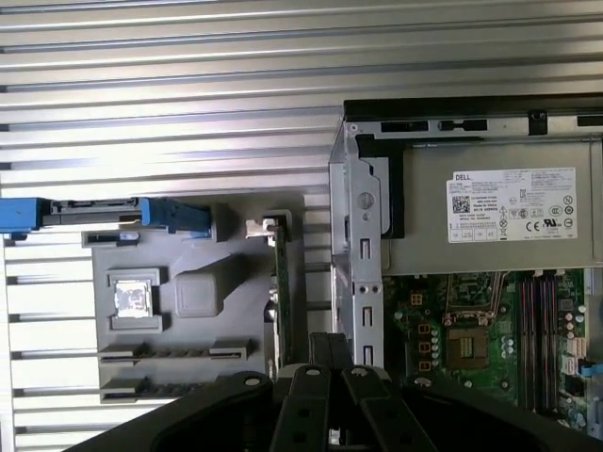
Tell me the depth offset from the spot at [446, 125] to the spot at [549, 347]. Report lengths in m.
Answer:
Approximately 0.15 meters.
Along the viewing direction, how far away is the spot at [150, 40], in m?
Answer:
Approximately 0.38 meters.
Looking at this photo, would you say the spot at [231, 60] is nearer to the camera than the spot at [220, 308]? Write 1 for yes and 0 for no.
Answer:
0
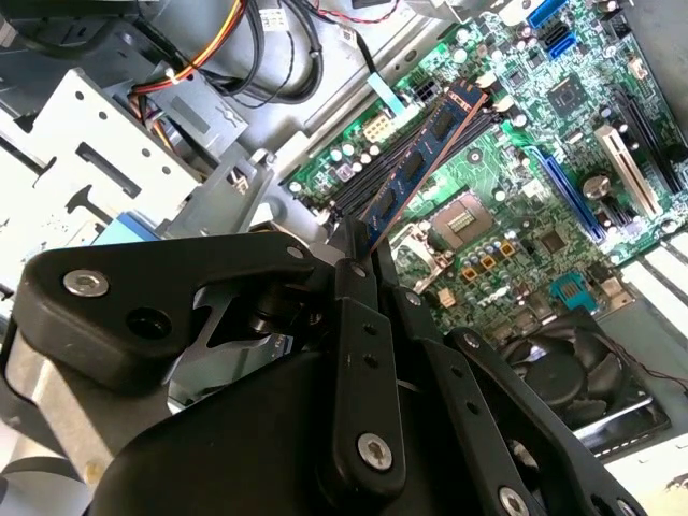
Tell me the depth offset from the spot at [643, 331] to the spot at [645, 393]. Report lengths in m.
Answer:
Approximately -0.06 meters.
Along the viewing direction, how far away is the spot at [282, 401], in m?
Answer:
Approximately 0.07 meters.
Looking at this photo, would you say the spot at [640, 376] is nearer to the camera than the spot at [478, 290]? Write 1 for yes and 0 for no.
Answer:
1
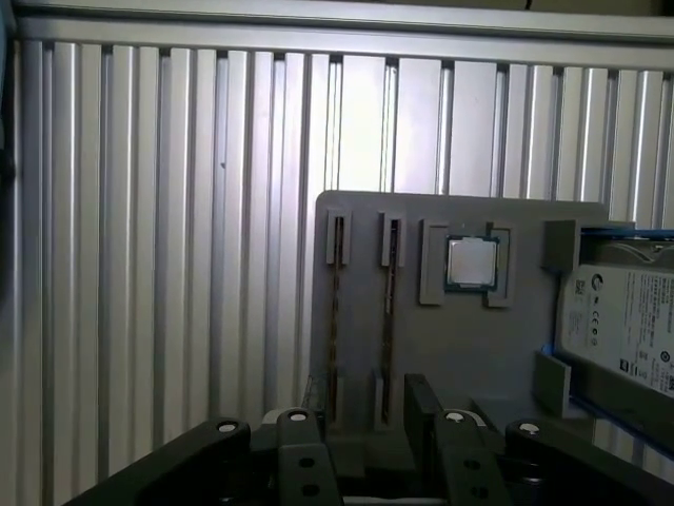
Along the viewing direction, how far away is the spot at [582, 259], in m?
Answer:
Approximately 0.26 meters.
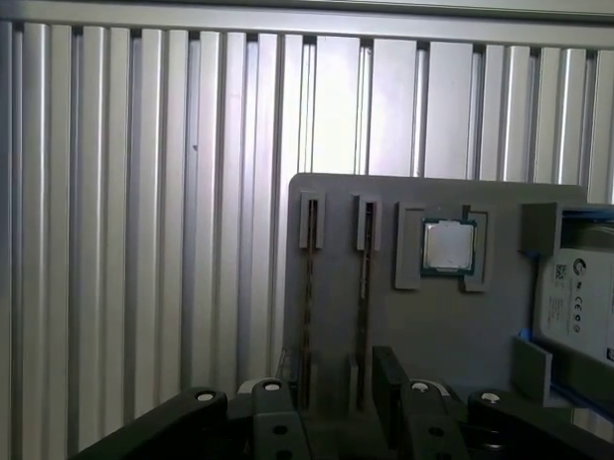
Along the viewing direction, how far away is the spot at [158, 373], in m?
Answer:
Approximately 0.28 meters.
